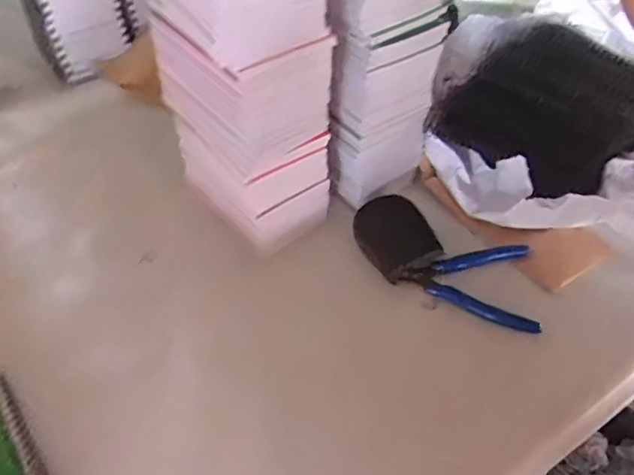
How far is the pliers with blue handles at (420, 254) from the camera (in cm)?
50.6
